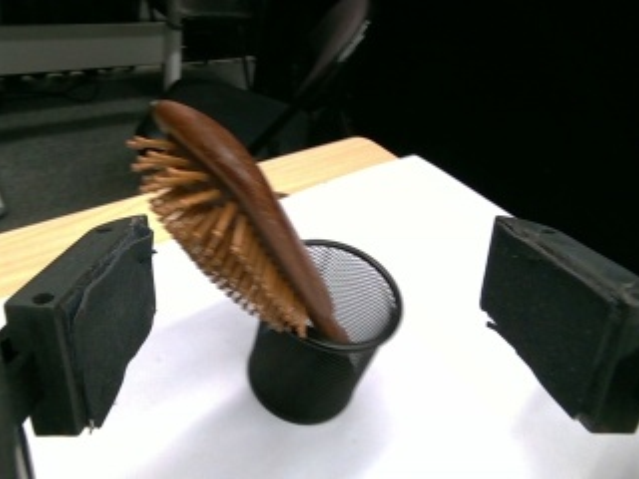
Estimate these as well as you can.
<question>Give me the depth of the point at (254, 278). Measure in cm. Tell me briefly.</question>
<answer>Seen from the camera, the point at (254, 278) lies at a depth of 17.3 cm.</answer>
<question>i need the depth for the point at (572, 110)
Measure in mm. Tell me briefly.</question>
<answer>The camera is separated from the point at (572, 110) by 1084 mm.</answer>
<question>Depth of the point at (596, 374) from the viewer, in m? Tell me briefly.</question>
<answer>Relative to the camera, the point at (596, 374) sits at a depth of 0.077 m.</answer>
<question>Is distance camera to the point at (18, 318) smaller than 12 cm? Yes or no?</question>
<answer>yes</answer>
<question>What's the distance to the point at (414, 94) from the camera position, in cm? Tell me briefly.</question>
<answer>The point at (414, 94) is at a depth of 139.7 cm.</answer>
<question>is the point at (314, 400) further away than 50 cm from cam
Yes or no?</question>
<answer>no</answer>
